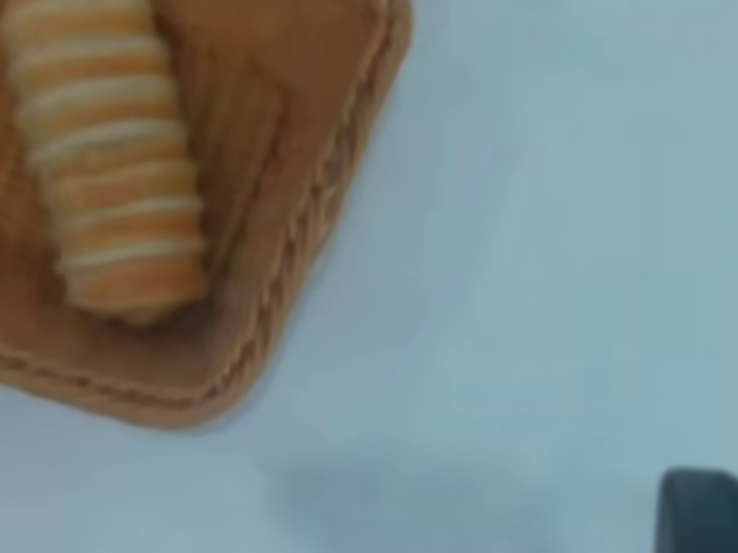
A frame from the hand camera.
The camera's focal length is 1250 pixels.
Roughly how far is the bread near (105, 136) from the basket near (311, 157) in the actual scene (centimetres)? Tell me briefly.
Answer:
Straight-line distance, the bread near (105, 136) to the basket near (311, 157): 8.3cm.
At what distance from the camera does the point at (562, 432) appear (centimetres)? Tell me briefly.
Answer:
The z-distance from the camera to the point at (562, 432) is 55.7cm.
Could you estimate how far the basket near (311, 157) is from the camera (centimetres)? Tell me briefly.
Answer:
The basket near (311, 157) has a depth from the camera of 48.3cm.
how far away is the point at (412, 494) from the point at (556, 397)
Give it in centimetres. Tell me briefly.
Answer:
distance from the point at (556, 397) to the point at (412, 494) is roughly 7.8cm
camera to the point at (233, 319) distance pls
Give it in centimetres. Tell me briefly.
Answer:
In this image, the depth of the point at (233, 319) is roughly 48.1cm.
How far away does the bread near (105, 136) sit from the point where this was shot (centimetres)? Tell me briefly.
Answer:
The distance between the lens and the bread near (105, 136) is 50.0cm.
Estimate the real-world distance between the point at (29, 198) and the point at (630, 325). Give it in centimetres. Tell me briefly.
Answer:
The actual distance between the point at (29, 198) and the point at (630, 325) is close to 26.9cm.
